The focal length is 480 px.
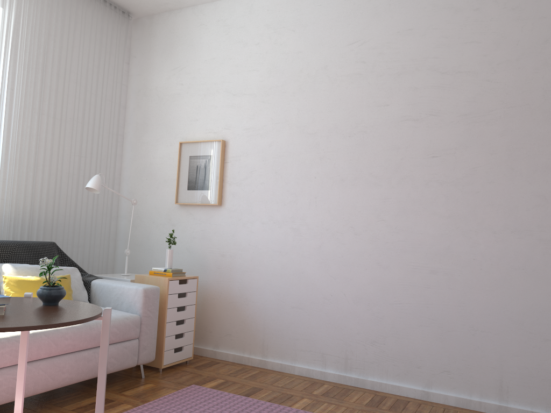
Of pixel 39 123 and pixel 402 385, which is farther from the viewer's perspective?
pixel 39 123

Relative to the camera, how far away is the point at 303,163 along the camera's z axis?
11.5 ft

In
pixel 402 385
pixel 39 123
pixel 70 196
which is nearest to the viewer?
pixel 402 385

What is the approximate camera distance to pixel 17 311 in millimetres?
1513

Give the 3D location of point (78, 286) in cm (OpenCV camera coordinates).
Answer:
(-128, 47, 312)

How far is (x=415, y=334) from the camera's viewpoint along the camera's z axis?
305 centimetres

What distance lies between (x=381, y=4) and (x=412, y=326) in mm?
2202

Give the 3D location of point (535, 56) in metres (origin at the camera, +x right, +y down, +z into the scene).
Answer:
(1.56, -0.95, 2.86)

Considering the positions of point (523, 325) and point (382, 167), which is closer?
point (523, 325)

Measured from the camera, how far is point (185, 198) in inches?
154

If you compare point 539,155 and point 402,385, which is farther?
point 402,385

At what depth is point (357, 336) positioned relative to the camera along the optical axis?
3.23m

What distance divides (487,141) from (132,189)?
2910mm

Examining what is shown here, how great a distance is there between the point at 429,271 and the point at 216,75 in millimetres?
2290

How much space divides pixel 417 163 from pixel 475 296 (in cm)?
91

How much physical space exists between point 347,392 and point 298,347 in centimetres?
50

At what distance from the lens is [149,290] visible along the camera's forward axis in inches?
121

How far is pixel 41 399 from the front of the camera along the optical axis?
2.62 metres

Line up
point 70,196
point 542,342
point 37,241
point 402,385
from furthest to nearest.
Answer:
point 70,196 → point 37,241 → point 402,385 → point 542,342

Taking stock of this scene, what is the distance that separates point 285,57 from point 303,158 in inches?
31.7

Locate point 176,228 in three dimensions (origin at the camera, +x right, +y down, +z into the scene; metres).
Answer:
(-0.83, 0.11, 4.00)

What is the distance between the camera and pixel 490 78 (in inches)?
117

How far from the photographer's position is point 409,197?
3.14 m
